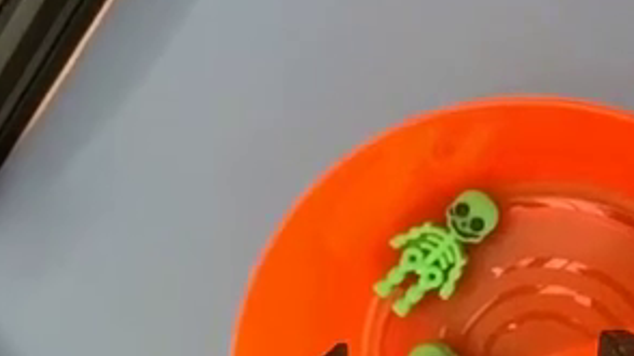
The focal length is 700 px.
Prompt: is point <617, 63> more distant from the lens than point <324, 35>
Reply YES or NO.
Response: NO.

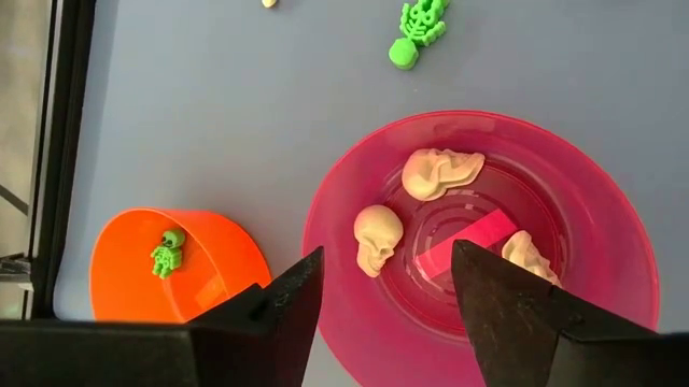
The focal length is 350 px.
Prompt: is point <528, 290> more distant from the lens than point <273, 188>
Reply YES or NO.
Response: NO.

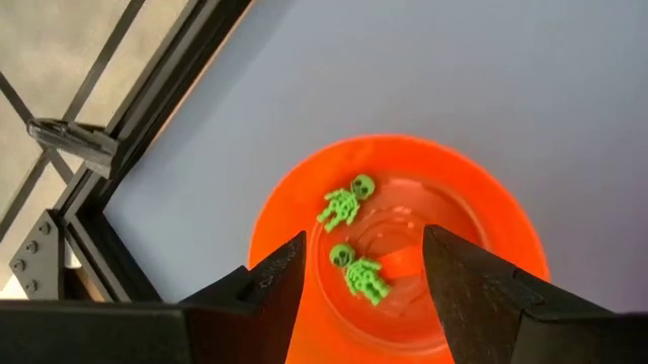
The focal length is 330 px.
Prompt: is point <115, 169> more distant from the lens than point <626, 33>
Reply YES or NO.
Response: YES.

